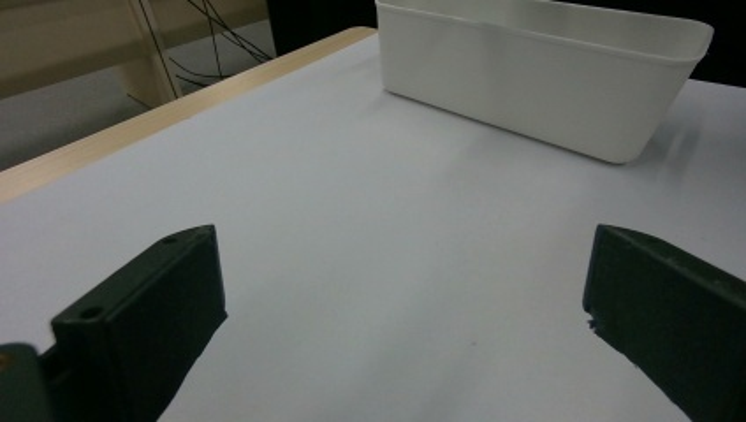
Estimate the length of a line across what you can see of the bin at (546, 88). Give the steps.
Actual size ≈ 26.0 cm
Opposite edges: (380, 54), (677, 94)
Size in the image = √((677 - 380)² + (94 - 54)²) = 300 px
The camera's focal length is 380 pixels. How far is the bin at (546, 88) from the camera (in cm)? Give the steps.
Distance = focal length × actual size / size in the image = 380 × 26.0 / 300 = 32.9 cm
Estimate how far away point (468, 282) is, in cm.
24.2
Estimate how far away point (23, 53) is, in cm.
124.5
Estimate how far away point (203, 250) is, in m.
0.081
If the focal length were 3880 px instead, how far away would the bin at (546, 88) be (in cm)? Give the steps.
Distance = focal length × actual size / size in the image = 3880 × 26.0 / 300 = 336.3 cm
